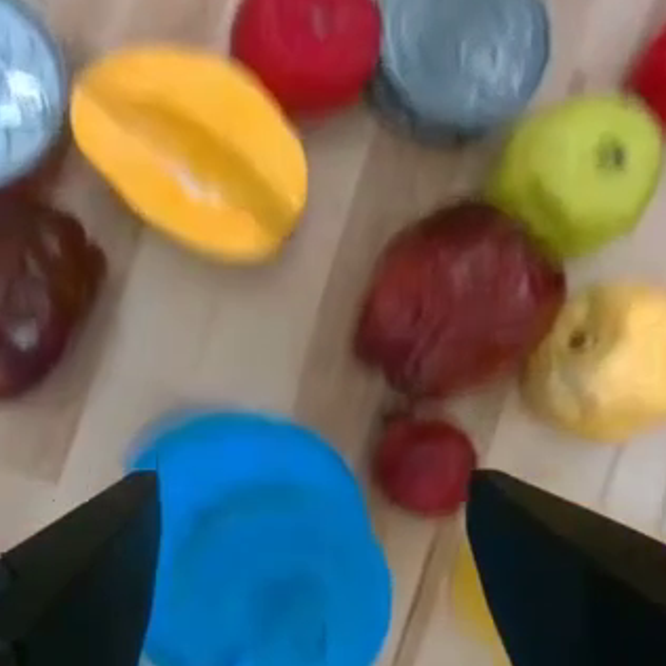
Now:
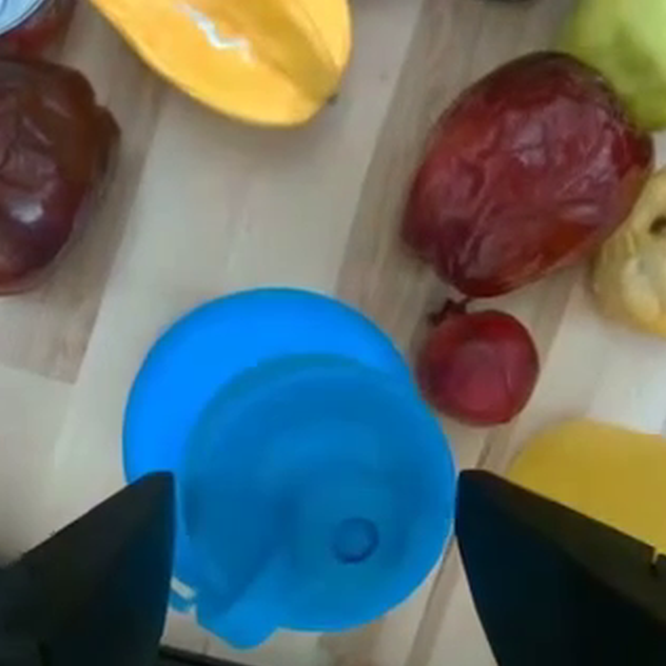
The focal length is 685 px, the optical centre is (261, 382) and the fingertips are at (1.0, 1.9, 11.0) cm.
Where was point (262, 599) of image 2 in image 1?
out of view
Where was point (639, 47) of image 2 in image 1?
[550, 196]
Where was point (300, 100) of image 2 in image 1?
[263, 235]
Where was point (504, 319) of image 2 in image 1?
[446, 427]
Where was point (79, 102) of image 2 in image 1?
[71, 243]
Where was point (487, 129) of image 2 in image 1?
[425, 264]
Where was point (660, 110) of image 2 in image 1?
[573, 244]
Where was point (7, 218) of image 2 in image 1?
[7, 342]
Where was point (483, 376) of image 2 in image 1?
[429, 475]
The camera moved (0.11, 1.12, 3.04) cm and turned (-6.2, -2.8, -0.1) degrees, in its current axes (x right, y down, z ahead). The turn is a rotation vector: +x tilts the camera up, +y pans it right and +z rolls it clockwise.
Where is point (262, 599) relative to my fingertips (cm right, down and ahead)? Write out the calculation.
Same point in image 1: out of view, so can't triangulate
Depth by eye ~ 10.4 cm
Right of the camera = (x - centre x) * depth / focal length = (262 - 261) * 10.4 / 685 = 0.0 cm
Down from the camera = (y - centre y) * depth / focal length = (599 - 382) * 10.4 / 685 = 3.3 cm
Offset = (right, down, depth) - fingertips = (0.0, 3.3, 10.4) - (1.0, 1.9, 11.0) = (-1.0, 1.4, -0.6) cm
Between the fingers? maybe
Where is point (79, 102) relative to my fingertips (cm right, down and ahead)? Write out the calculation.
Same point in image 1: (71, 243)
Lens distortion: small
With the camera's turn undone = (71, 243) rotated by (6.2, 2.8, 0.1) degrees = (102, 166)
Parallax in y = 166 - 102 = 64 px
Pixels from centre = 166 - 382 = -216 px
Depth = (focal length * move down - pixels from centre * move ahead) / parallax = (685 * 1.12 - (-216) * 3.04) / 64 = (767.2 - (-656.64)) / 64 = 1423.84 / 64 = 22.2 cm
Right of the camera = (x - centre x) * depth / focal length = (79 - 261) * 22.2 / 685 = -5.9 cm
Down from the camera = (y - centre y) * depth / focal length = (102 - 382) * 22.2 / 685 = -9.1 cm
Offset = (right, down, depth) - fingertips = (-5.9, -9.1, 22.2) - (1.0, 1.9, 11.0) = (-6.9, -11.0, 11.2) cm
Between the fingers? no
